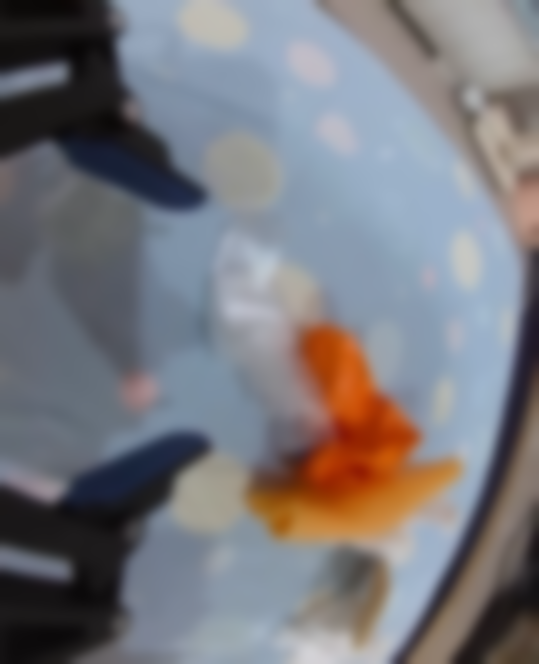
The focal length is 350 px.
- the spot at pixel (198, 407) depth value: 18.0 cm
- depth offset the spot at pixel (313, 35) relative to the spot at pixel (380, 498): 4.2 cm
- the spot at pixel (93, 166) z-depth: 7.4 cm
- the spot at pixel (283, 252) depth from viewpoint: 20.2 cm
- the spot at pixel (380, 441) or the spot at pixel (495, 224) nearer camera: the spot at pixel (380, 441)
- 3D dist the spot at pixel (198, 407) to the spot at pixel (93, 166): 13.3 cm
